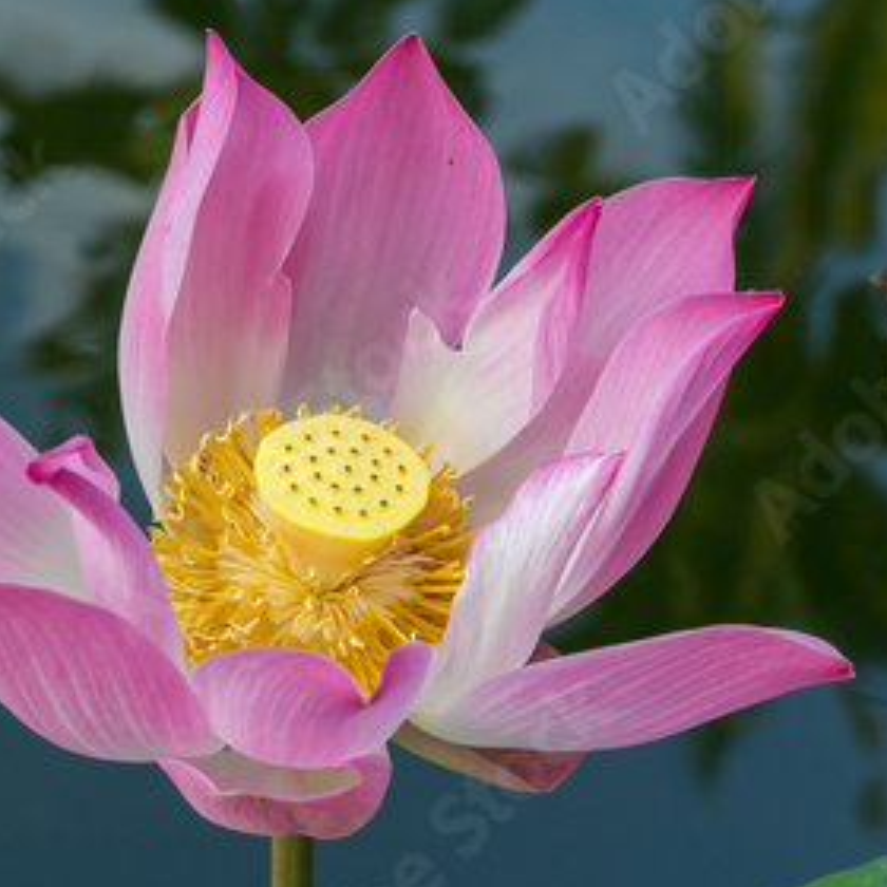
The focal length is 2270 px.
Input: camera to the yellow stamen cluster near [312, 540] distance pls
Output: 0.399 m
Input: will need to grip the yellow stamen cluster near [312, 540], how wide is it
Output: 0.057 m
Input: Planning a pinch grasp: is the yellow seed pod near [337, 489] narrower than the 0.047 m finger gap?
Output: Yes
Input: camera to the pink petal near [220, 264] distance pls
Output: 0.408 m
